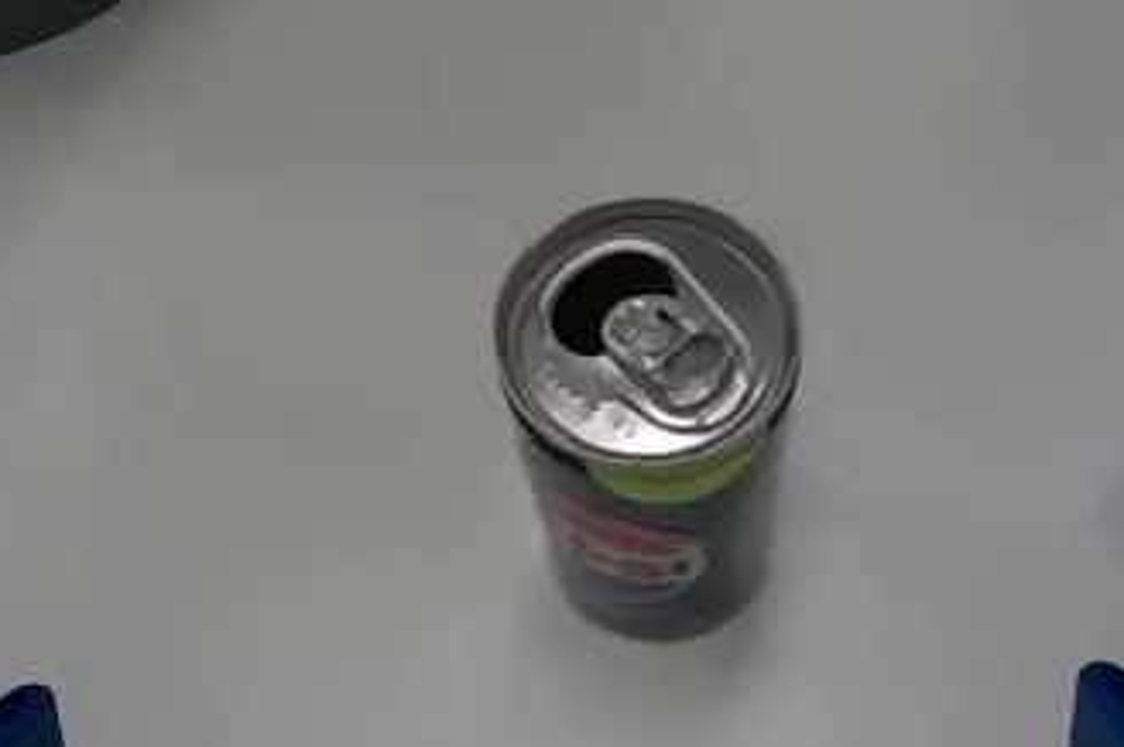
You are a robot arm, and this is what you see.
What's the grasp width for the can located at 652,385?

A gripper closing on the can located at 652,385 needs an opening of about 4.4 centimetres.

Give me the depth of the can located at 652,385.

The depth of the can located at 652,385 is 22.6 centimetres.

